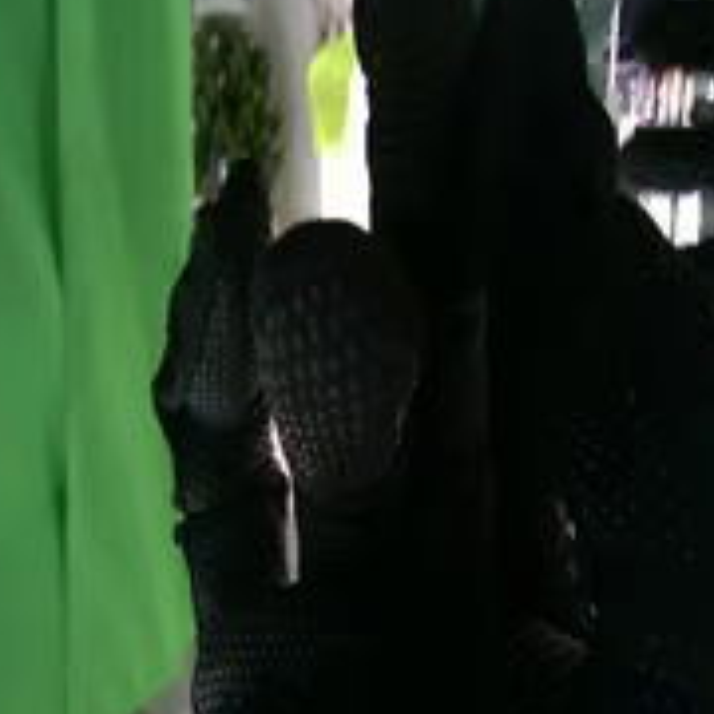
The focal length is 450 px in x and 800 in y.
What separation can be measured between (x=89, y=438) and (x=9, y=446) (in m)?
0.170

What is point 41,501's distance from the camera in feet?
3.569

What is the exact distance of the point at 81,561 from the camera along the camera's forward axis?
117.1 cm

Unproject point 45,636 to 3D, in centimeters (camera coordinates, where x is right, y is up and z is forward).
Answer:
(-73.5, -37.2, 110.6)

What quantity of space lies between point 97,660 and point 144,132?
0.799 meters

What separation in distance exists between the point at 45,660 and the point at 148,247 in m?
0.626

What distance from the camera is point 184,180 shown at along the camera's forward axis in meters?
1.381

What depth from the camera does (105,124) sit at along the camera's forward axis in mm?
1161

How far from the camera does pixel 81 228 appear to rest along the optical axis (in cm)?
112.5

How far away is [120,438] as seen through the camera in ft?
4.103

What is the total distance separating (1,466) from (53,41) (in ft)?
1.774

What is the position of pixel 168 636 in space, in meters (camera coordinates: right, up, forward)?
(-0.570, -0.478, 1.401)

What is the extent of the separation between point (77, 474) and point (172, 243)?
0.435 m

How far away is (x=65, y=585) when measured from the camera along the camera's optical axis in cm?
114.2

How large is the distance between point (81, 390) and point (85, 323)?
0.095 metres

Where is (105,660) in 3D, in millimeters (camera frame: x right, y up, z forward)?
(-665, -452, 1229)

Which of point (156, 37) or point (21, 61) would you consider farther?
point (156, 37)

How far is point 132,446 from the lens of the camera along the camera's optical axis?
4.216ft

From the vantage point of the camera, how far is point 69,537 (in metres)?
1.143
